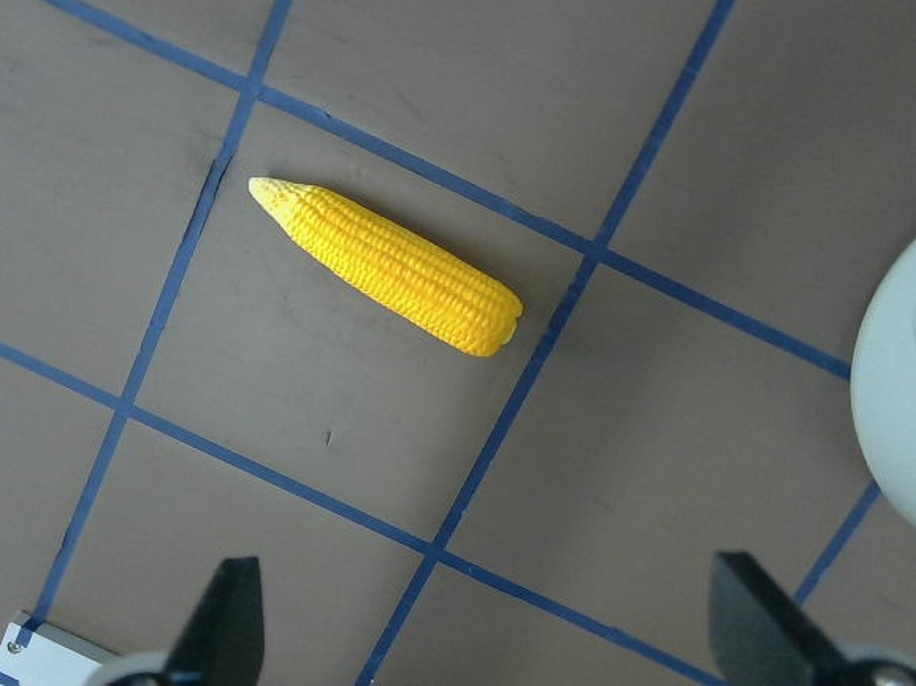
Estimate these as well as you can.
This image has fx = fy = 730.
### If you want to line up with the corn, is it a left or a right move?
Left.

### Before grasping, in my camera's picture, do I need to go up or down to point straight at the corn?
Up.

